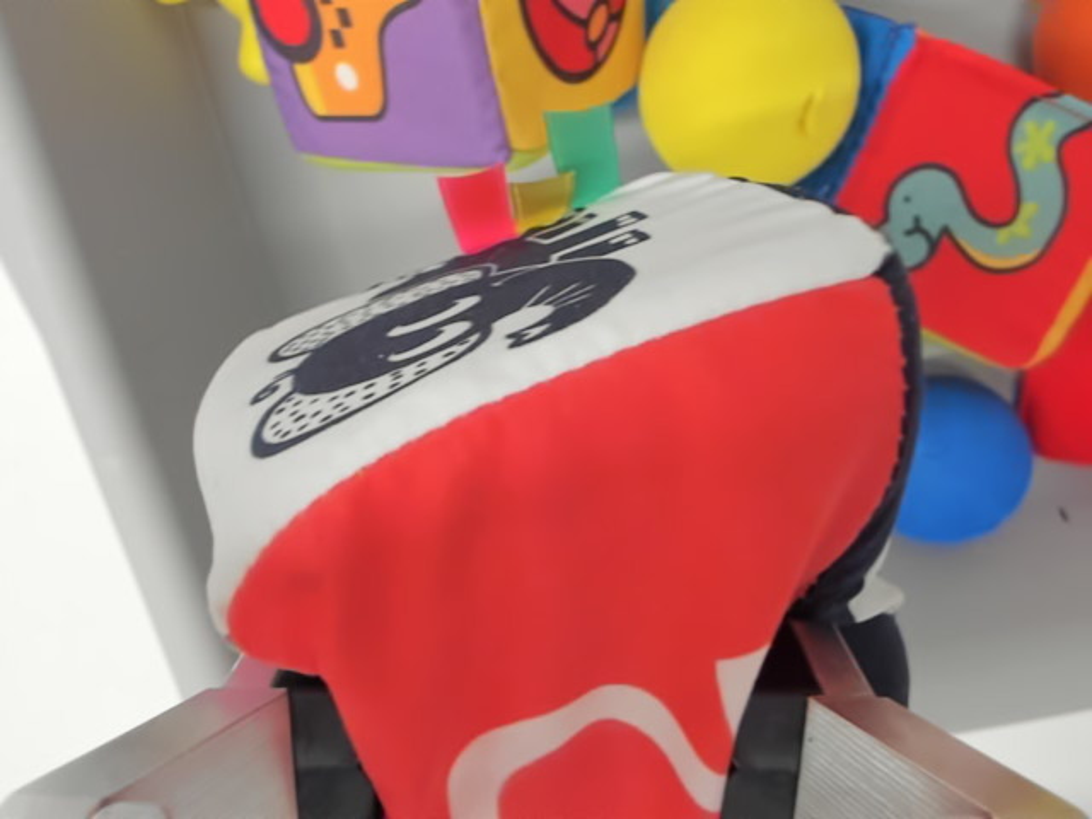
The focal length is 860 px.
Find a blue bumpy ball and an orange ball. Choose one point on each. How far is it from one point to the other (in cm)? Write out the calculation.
Blue bumpy ball: pixel (968, 485), depth ≈ 29.8 cm
Orange ball: pixel (1063, 34), depth ≈ 26.9 cm
Difference across the image ≈ 14.3 cm
Depth difference = 29.8 − 26.9 = 2.9 cm
Distance = √(difference across the image² + depth difference²) = √(14.3² + 2.9²) = 14.6 cm
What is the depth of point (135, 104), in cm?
25.9
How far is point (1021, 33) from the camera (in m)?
0.304
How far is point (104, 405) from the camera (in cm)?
23.4
